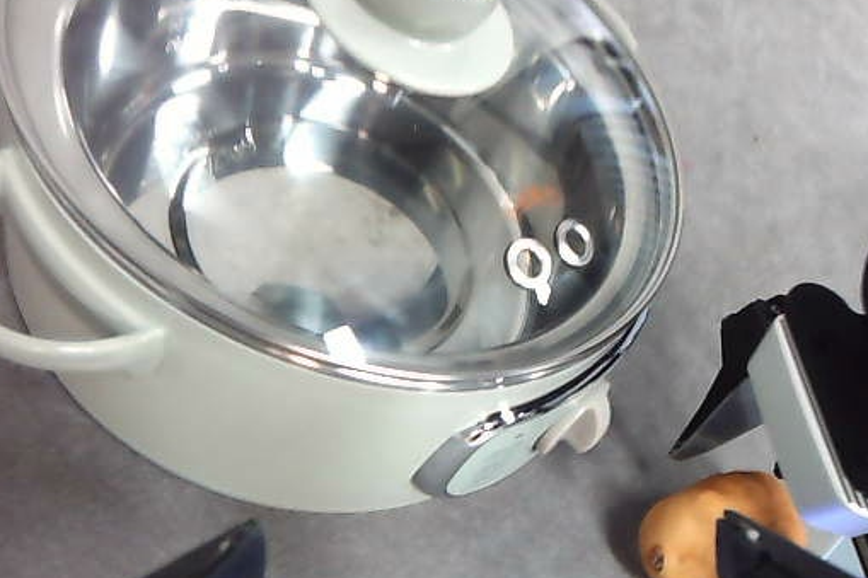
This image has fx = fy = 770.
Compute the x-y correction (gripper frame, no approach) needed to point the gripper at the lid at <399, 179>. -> 4.7 cm to the left and 3.1 cm up.
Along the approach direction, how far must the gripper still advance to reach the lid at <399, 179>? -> 30.0 cm.
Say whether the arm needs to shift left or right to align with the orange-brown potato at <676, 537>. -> Right.
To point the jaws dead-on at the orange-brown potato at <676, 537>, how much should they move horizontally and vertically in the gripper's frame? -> 8.8 cm to the right and 12.6 cm down.
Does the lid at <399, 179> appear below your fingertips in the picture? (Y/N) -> N.
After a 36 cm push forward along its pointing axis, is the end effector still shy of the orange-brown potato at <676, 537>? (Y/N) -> N.
